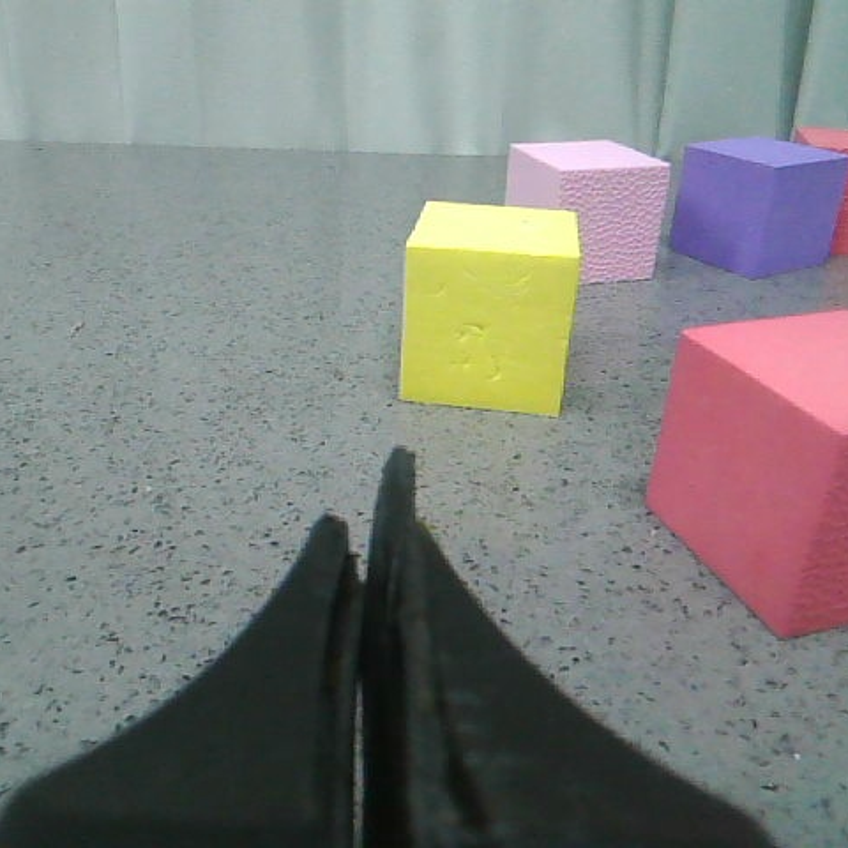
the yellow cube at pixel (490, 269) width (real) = 0.058 meters
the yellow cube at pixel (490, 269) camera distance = 0.298 meters
